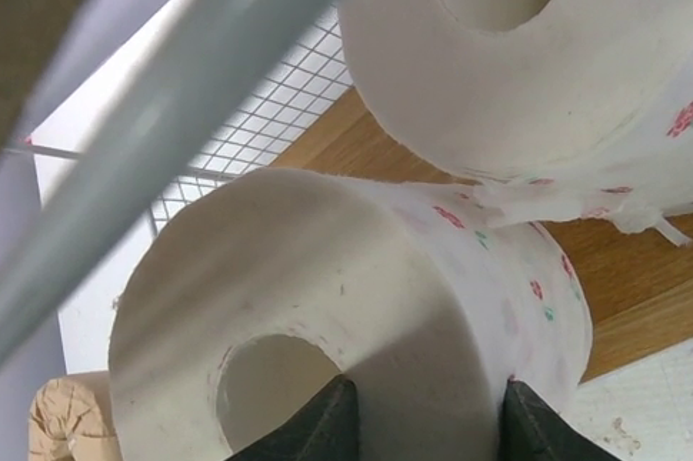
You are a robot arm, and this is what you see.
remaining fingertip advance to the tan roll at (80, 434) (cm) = 7
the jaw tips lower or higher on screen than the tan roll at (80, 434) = higher
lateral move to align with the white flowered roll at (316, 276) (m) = left by 0.02
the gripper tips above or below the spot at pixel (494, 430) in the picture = above
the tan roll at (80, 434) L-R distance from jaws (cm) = left by 18
